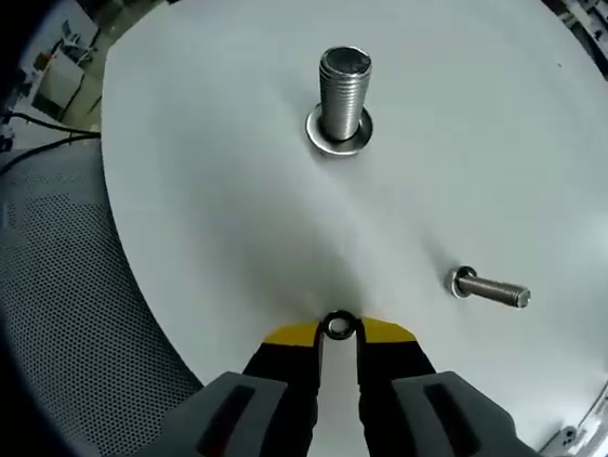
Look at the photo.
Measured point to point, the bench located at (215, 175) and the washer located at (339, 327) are 4.8 in apart.
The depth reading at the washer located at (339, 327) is 5.0 in.
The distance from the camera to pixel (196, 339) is 5.3 in.
